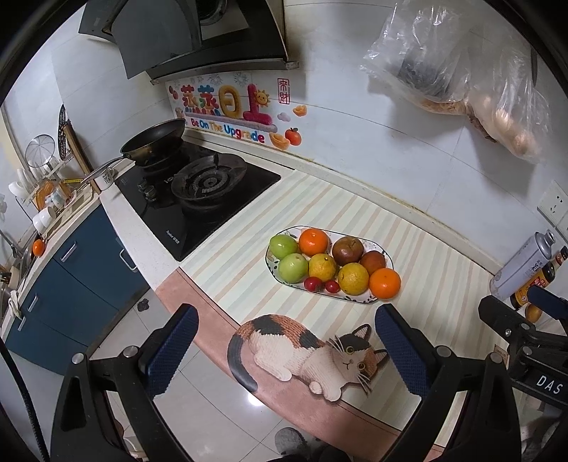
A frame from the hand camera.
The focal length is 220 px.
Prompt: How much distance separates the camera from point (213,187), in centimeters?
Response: 64.2 centimeters

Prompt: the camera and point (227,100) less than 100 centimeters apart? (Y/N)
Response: Y

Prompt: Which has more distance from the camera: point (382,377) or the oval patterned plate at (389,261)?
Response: The oval patterned plate at (389,261)

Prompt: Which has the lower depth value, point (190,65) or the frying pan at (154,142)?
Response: Point (190,65)

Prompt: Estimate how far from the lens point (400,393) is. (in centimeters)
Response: 29.1 centimeters

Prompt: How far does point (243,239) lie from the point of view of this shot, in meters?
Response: 0.528 meters

